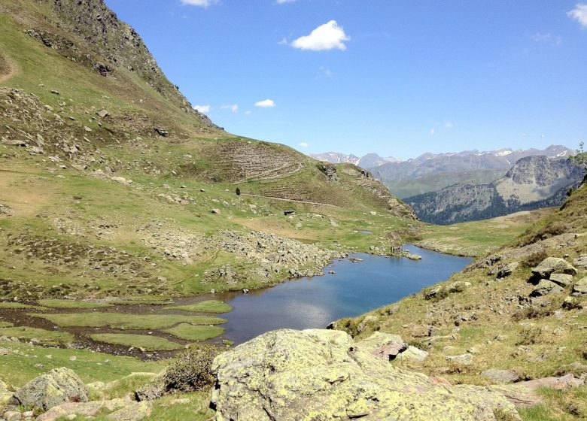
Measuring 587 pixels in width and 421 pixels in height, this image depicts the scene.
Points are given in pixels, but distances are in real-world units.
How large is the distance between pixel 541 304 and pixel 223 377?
29.7m

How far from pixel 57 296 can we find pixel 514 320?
78.3 metres

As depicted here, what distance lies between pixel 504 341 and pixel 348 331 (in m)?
19.1

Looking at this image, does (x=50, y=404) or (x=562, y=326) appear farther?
(x=562, y=326)

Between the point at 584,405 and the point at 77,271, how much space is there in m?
87.3

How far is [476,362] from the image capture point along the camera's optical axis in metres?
23.1

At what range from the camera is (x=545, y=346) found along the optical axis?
22828mm

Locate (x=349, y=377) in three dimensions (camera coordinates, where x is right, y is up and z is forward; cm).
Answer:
(219, -651, 1327)

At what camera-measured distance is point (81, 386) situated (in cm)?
2266

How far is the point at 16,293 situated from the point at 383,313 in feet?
225

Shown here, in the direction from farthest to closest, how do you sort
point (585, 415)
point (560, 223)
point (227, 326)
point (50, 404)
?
point (227, 326), point (560, 223), point (50, 404), point (585, 415)

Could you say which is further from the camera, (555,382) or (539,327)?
(539,327)

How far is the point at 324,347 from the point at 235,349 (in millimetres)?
4438

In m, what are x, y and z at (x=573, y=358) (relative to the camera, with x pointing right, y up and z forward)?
(16.16, -8.55, 19.64)

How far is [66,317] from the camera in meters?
60.1

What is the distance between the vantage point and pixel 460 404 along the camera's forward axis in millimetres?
12641

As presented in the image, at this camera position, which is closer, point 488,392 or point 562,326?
point 488,392

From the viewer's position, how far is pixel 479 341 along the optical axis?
91.5ft

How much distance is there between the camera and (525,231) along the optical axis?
53.4 metres

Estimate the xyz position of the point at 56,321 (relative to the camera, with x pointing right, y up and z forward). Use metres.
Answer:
(-40.61, -18.99, 58.12)

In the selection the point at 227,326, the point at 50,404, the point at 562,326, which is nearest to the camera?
the point at 50,404

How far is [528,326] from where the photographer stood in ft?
89.6

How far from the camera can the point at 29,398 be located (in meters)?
20.2
